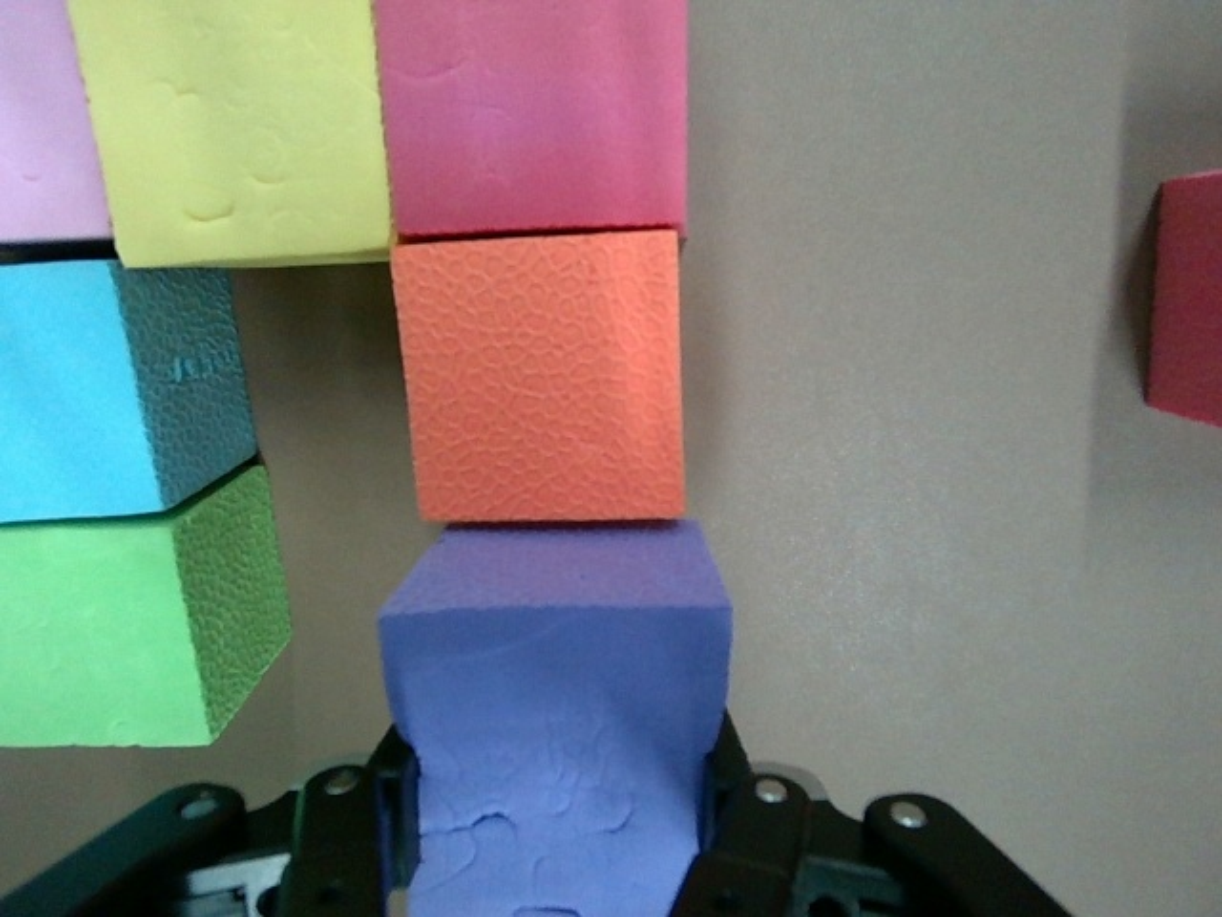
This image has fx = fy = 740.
How long would a straight line from the hot pink block at pixel (1186, 352) to the purple block at pixel (558, 658) be (millimetres)?

about 174 mm

Does the orange block at pixel (541, 339) have a width larger than 78 mm? Answer yes or no.

no

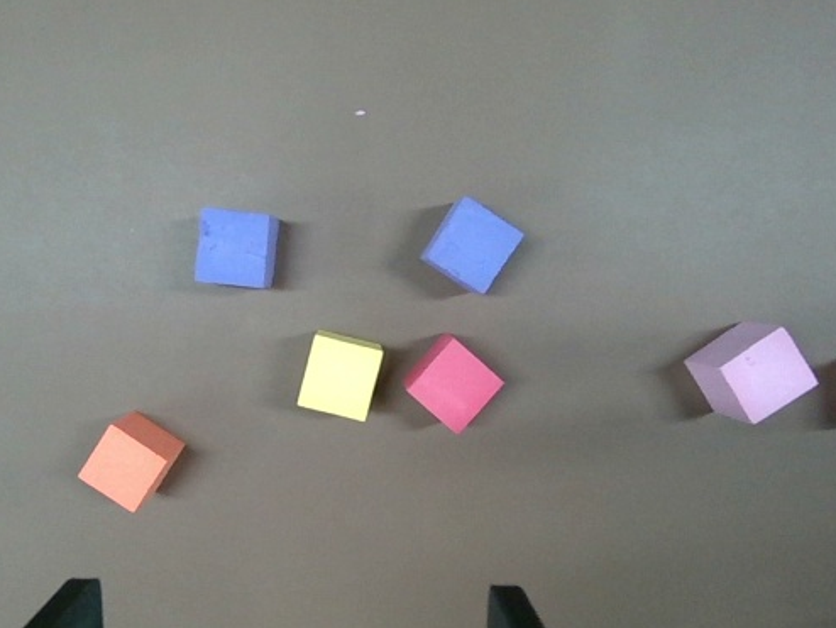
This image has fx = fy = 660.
How long would a straight line from the pink block at pixel (451, 381) to the light blue block at pixel (473, 244) be (millimetres)?

about 116 mm

Does the light blue block at pixel (473, 244) have a width larger than 28 mm? Answer yes or no.

yes

